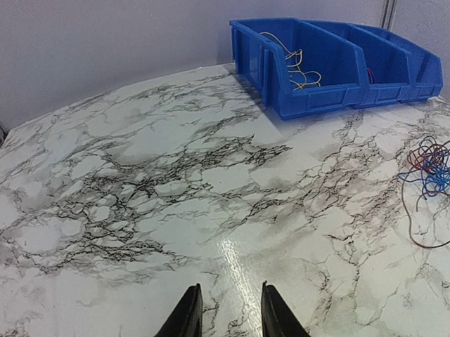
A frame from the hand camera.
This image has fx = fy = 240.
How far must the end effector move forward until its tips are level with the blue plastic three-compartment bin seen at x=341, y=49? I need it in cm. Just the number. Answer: 32.4
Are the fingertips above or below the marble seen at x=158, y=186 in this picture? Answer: below
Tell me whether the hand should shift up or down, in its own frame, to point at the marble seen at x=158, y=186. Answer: down
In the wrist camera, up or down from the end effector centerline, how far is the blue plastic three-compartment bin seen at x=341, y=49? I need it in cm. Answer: up by 13.8
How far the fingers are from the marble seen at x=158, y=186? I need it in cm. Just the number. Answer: 20.5
